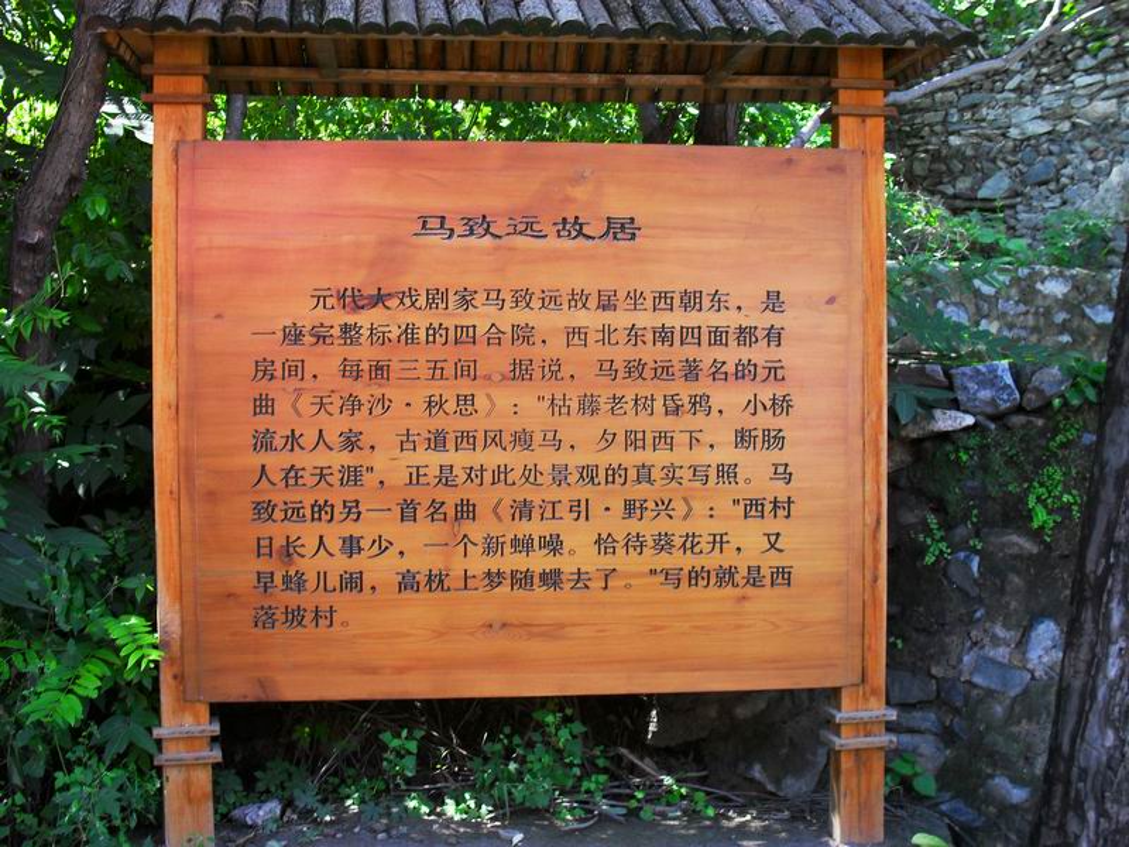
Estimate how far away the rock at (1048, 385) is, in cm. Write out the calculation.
Edge pixels: (1020, 405), (1065, 373)
True span ~ 18.6 cm
Apparent span = sqrt((1065 - 1020)**2 + (405 - 373)**2) = 55 px
Focal length ~ 1370 px
Depth = focal length * true span / apparent span = 1370 * 18.6 / 55 = 463.3 cm
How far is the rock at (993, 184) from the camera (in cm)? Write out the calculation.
Edge pixels: (977, 198), (1009, 173)
True span ~ 25.1 cm
Apparent span = sqrt((1009 - 977)**2 + (198 - 173)**2) = 41 px
Depth = focal length * true span / apparent span = 1370 * 25.1 / 41 = 838.7 cm
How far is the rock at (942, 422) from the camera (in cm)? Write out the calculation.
Edge pixels: (899, 431), (975, 417)
True span ~ 25.5 cm
Apparent span = sqrt((975 - 899)**2 + (431 - 417)**2) = 77 px
Depth = focal length * true span / apparent span = 1370 * 25.5 / 77 = 453.7 cm
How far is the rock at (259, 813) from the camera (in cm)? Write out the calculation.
Edge pixels: (229, 818), (282, 807)
True span ~ 17.2 cm
Apparent span = sqrt((282 - 229)**2 + (818 - 807)**2) = 54 px
Depth = focal length * true span / apparent span = 1370 * 17.2 / 54 = 436.4 cm
